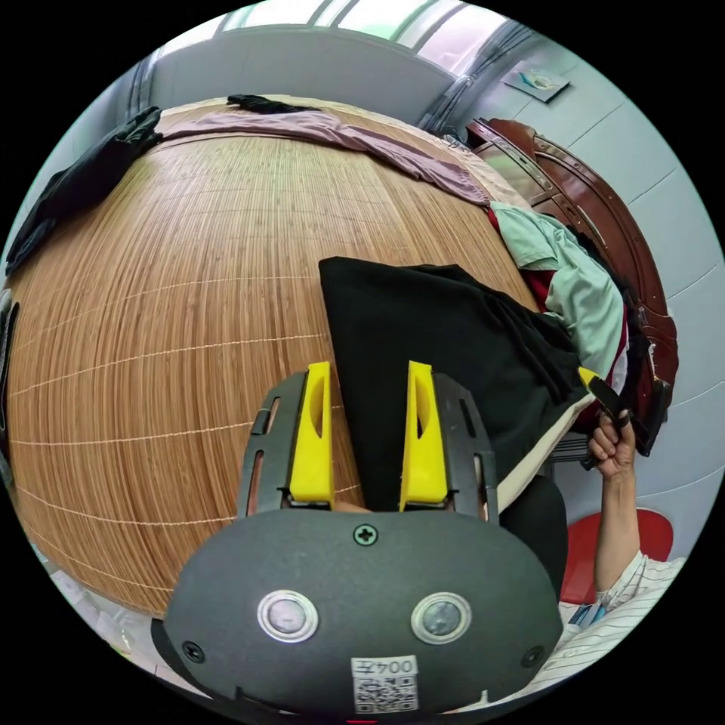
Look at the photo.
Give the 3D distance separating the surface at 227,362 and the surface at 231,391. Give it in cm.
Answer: 2.7
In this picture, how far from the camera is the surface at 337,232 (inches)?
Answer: 10.4
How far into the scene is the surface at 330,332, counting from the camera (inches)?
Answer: 8.6
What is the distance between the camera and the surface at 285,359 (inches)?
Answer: 7.5
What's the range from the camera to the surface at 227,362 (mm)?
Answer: 169
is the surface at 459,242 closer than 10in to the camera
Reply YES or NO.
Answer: NO.
